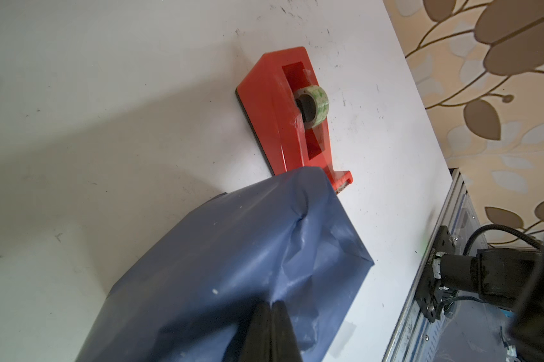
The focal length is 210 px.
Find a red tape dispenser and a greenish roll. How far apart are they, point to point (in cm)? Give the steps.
Red tape dispenser: pixel (283, 99), depth ≈ 20.2 cm
Greenish roll: pixel (311, 96), depth ≈ 20.7 cm
Gap across the image ≈ 2.8 cm
Depth gap = 20.7 − 20.2 = 0.5 cm
Distance = √(gap across the image² + depth gap²) = √(2.8² + 0.5²) = 2.8 cm
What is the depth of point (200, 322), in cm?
7.4
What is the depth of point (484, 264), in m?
0.365
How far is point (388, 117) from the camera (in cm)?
42.5
